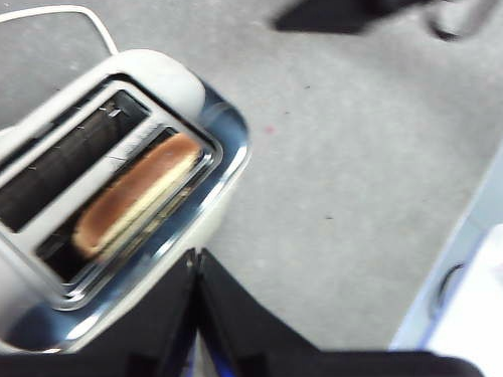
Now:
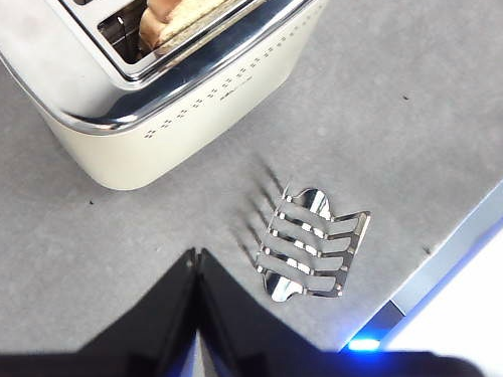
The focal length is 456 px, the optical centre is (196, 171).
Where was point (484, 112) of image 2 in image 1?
[399, 219]
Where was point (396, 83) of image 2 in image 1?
[318, 206]
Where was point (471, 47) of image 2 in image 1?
[376, 161]
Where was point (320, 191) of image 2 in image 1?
hidden
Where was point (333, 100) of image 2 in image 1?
[266, 231]
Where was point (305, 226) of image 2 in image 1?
hidden
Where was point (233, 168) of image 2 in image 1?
hidden
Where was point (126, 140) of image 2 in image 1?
hidden
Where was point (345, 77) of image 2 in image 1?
[273, 207]
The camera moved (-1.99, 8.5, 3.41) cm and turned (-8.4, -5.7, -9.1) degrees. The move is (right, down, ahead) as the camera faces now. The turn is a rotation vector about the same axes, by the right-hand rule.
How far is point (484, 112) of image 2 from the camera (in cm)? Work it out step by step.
Same point in image 1: (399, 219)
Lens distortion: small
Corrected for the turn = (399, 219) rotated by (8.4, 5.7, 9.1) degrees = (448, 189)
Shift in y = 189 - 112 = 77 px
Pixels from centre = 189 - 171 = 18 px
Depth = (focal length * move down - pixels from centre * move ahead) / shift = (456 * 8.5 - 18 * 3.41) / 77 = (3876 - 61.38) / 77 = 3814.62 / 77 = 49.5 cm
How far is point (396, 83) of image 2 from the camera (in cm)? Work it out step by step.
Same point in image 1: (318, 206)
Lens distortion: small
Corrected for the turn = (318, 206) rotated by (8.4, 5.7, 9.1) degrees = (365, 162)
Shift in y = 162 - 83 = 79 px
Pixels from centre = 162 - 171 = -9 px
Depth = (focal length * move down - pixels from centre * move ahead) / shift = (456 * 8.5 - (-9) * 3.41) / 79 = (3876 - (-30.69)) / 79 = 3906.69 / 79 = 49.5 cm
